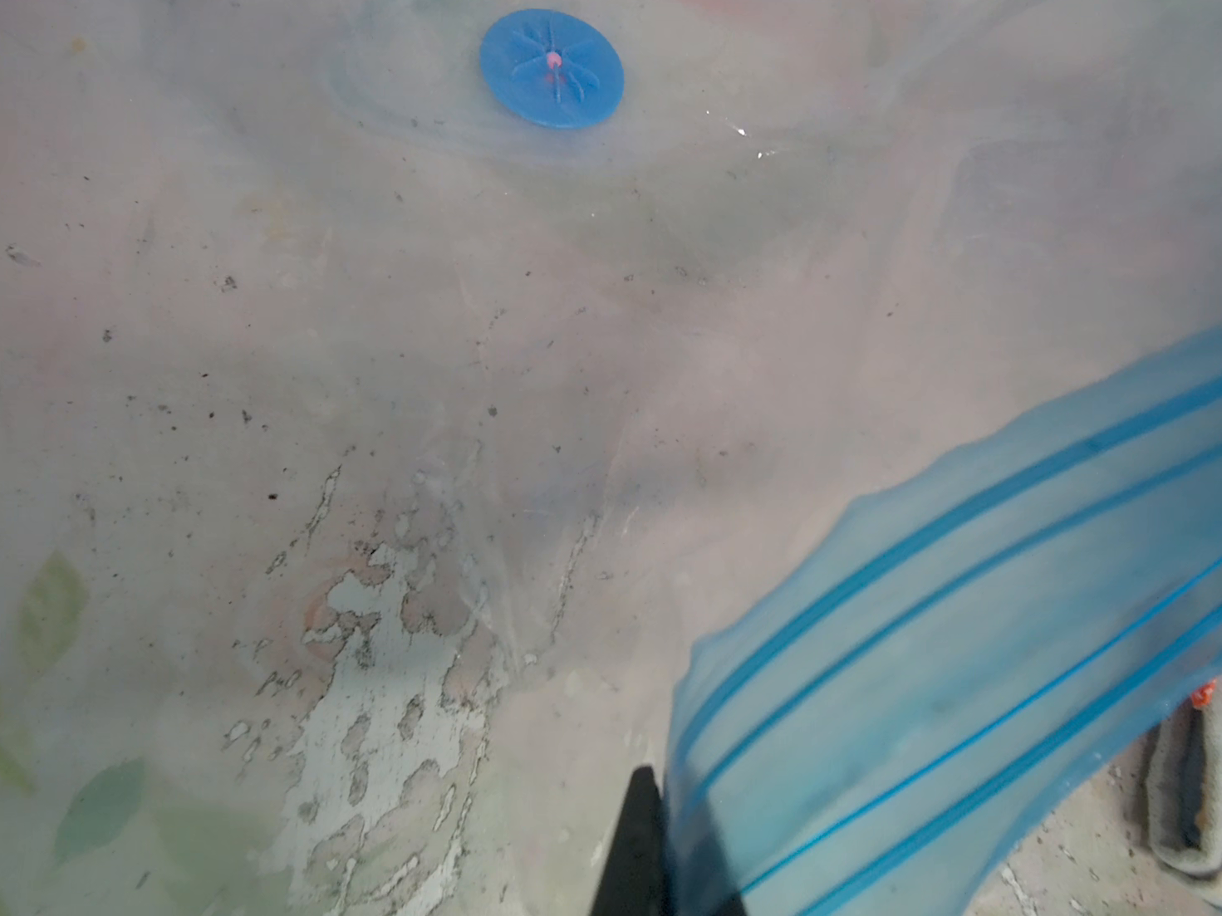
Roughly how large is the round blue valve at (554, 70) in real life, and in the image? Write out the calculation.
Real size ≈ 5.5 cm
Opposite edges: (485, 35), (618, 102)
Size in the image = √((618 - 485)² + (102 - 35)²) = 149 px
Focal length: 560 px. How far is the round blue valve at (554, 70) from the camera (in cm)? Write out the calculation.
Depth = focal length × real size / size in the image = 560 × 5.5 / 149 = 20.7 cm
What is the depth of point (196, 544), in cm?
16.7
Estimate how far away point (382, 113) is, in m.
0.20
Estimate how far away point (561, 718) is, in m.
0.18
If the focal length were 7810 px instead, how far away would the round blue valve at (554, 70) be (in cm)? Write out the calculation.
Depth = focal length × real size / size in the image = 7810 × 5.5 / 149 = 288.3 cm
